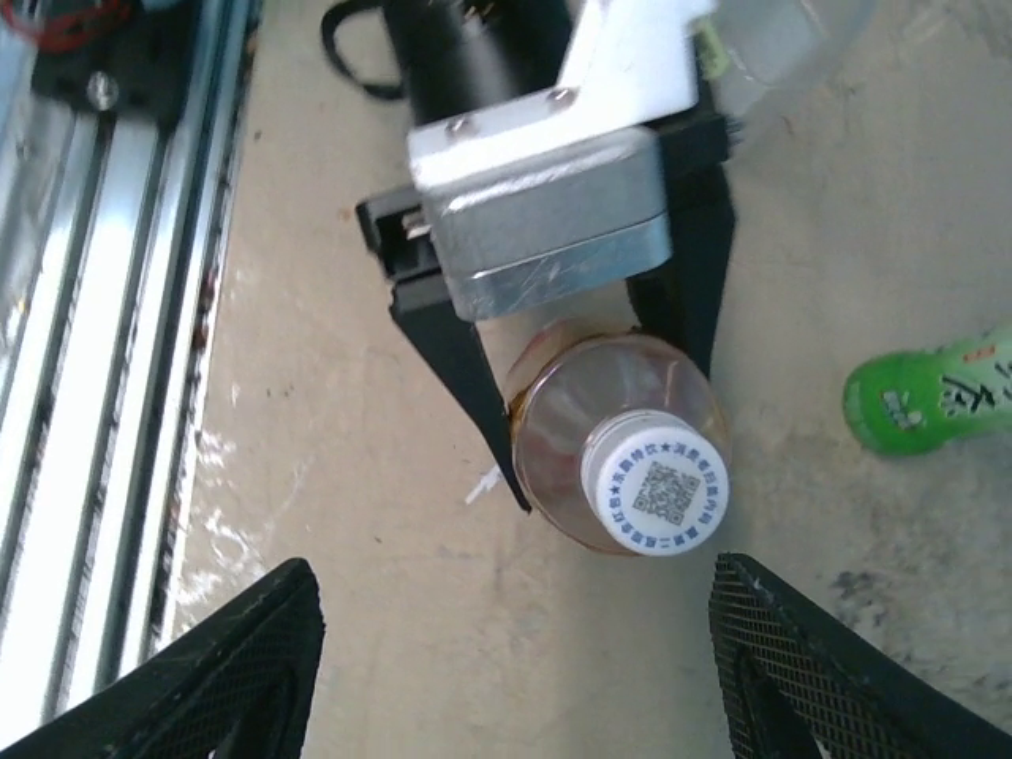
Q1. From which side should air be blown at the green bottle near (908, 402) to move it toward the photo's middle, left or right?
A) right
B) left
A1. A

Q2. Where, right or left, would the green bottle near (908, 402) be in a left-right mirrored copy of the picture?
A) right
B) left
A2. B

